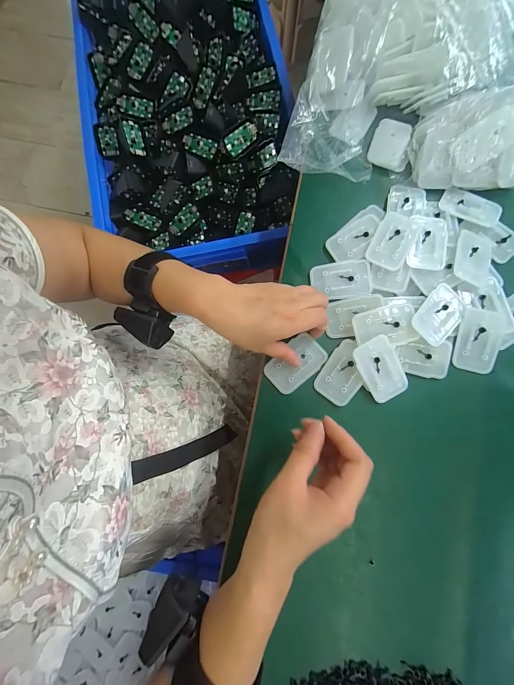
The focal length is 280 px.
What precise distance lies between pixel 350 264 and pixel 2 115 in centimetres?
158.4

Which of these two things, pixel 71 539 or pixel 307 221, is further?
pixel 307 221

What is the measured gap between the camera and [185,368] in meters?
0.39

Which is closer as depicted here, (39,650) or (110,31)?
(39,650)

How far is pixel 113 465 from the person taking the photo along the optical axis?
22.7cm

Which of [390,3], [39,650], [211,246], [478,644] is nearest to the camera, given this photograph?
[39,650]

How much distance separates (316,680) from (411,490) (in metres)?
0.20

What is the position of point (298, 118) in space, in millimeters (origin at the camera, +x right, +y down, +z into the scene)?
(51, -275, 344)

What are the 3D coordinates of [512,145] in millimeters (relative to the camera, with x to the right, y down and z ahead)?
(284, -220, 312)

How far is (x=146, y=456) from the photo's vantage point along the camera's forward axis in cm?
29.9

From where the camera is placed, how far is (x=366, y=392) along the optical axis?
0.31 meters

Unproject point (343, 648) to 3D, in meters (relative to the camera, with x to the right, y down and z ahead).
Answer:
(0.084, 0.299, 0.274)

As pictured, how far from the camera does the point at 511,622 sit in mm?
263

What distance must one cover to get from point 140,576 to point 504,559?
57.2cm

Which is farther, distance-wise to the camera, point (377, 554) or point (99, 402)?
point (377, 554)

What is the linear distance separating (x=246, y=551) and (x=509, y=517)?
0.28m

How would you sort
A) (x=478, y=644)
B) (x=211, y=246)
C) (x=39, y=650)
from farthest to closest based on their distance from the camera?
1. (x=211, y=246)
2. (x=478, y=644)
3. (x=39, y=650)

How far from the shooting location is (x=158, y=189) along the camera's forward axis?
528 mm

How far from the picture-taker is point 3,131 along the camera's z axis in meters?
1.10

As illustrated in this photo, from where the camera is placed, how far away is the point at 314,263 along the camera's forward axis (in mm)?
347

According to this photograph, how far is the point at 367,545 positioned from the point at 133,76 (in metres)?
0.83

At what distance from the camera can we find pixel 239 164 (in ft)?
1.67

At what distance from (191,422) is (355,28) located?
0.52m
